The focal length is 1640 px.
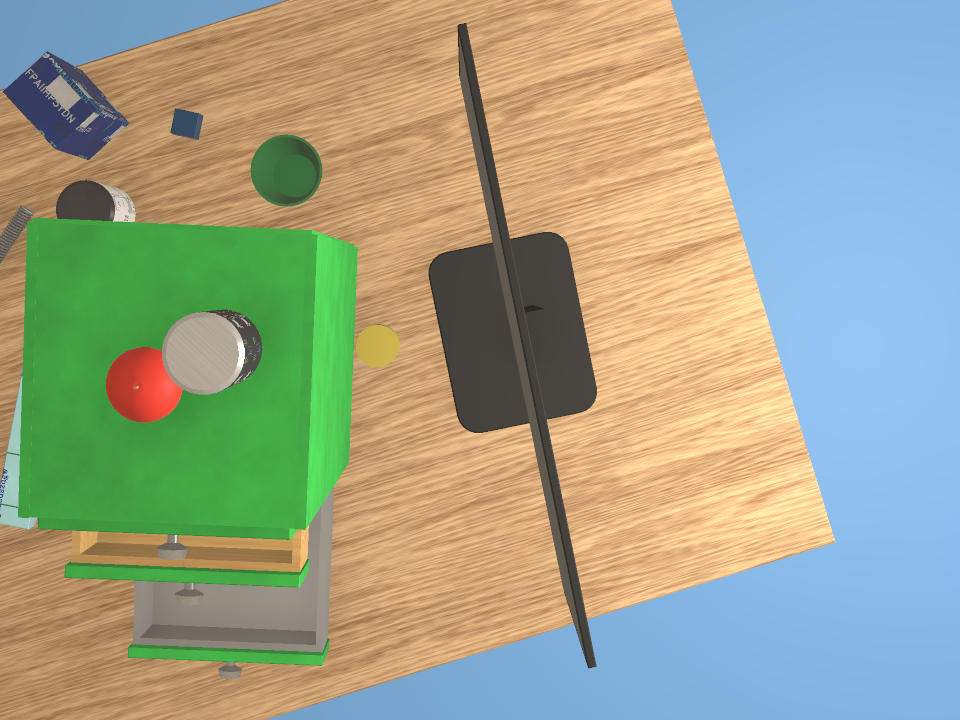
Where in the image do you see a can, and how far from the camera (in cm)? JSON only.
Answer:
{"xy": [94, 203], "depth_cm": 183.3}

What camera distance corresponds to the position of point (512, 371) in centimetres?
195.8

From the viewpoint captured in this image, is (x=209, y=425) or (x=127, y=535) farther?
(x=127, y=535)

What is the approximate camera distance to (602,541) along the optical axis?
197.8 cm

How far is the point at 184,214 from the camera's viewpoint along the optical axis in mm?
1956

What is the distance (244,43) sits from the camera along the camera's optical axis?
1.947 m

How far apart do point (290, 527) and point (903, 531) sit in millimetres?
1634

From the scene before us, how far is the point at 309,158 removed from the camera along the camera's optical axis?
1.937 m

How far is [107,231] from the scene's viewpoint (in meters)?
1.423

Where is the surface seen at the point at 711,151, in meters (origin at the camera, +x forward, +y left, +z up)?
(1.957, -0.276, 0.248)

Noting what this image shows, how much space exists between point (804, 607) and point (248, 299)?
5.386 ft

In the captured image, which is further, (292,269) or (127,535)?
(127,535)

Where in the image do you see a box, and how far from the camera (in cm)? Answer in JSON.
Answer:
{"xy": [66, 107], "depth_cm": 178.7}

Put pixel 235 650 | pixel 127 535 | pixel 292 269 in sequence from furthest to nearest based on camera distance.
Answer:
pixel 235 650
pixel 127 535
pixel 292 269

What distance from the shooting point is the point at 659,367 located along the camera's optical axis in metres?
1.969

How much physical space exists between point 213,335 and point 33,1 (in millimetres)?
1641

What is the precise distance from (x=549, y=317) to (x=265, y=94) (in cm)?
42.8

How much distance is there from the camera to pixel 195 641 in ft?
6.211

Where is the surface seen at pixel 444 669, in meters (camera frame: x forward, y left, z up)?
(2.805, 0.061, -0.528)
